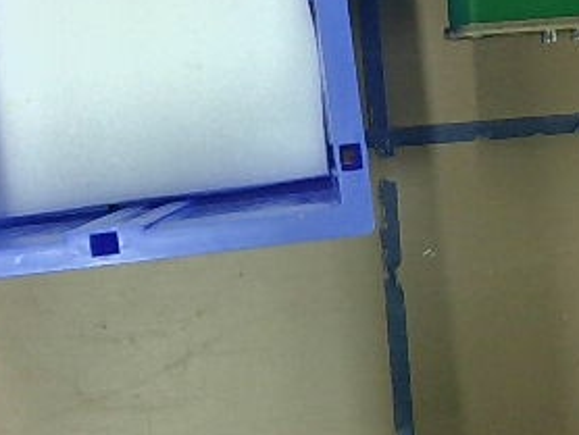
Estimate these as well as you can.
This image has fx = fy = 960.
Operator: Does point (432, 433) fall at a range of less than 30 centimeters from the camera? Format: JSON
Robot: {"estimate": false}
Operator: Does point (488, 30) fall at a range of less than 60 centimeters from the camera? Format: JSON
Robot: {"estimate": true}
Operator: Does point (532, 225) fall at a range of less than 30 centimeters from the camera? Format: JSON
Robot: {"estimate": false}
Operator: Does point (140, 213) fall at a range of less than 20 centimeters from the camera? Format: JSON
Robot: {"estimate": false}
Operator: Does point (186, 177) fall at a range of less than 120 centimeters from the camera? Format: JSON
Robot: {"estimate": true}
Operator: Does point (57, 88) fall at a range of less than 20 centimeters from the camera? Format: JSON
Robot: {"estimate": false}
